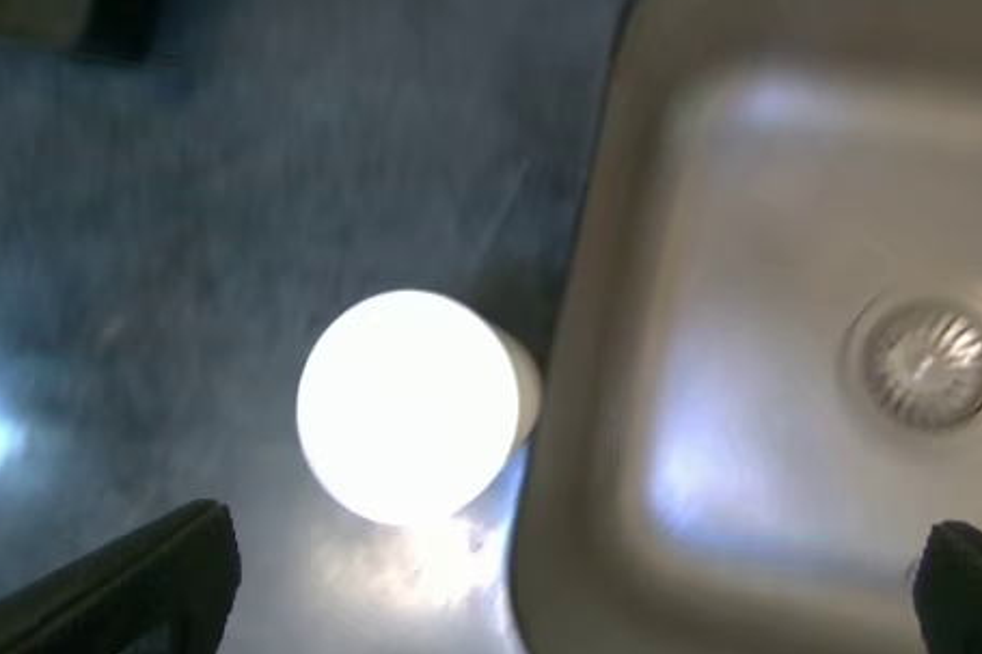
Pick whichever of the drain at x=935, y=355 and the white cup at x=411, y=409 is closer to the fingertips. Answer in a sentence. Measured against the drain at x=935, y=355 and the white cup at x=411, y=409, the gripper tips sit closer to the white cup.
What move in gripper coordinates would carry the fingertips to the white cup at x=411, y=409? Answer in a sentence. Measured from the fingertips in gripper coordinates, the white cup at x=411, y=409 lies 0.056 m to the left, 0.058 m down and 0.105 m forward.
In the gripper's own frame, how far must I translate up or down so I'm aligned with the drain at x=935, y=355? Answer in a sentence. In the gripper's frame, the vertical correction needed to align with the drain at x=935, y=355 is 0.077 m down.
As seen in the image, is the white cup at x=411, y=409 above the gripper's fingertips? Yes.
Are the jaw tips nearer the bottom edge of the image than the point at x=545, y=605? No.
